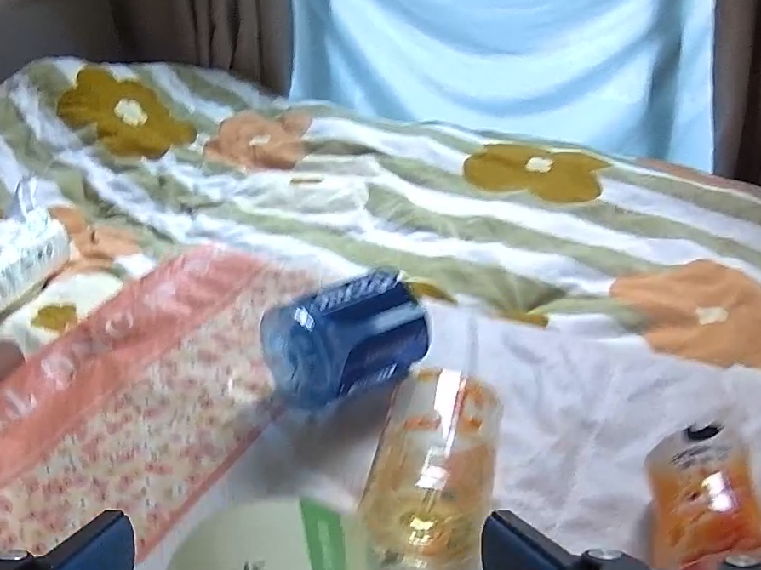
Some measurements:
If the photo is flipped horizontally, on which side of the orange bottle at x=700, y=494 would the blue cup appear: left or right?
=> right
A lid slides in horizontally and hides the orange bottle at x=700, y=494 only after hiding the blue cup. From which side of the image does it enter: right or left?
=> left
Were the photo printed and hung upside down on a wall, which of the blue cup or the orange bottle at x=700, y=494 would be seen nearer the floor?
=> the blue cup
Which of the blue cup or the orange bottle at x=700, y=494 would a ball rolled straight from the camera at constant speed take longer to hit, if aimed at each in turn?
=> the blue cup
